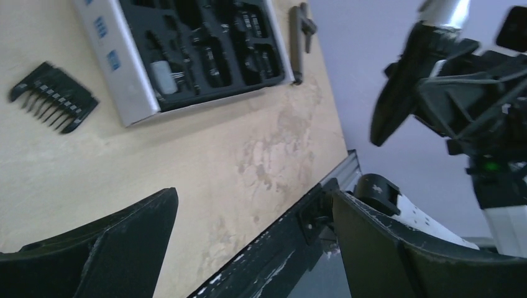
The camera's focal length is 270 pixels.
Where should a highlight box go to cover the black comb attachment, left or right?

Left

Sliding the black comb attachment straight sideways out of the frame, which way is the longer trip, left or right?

Right

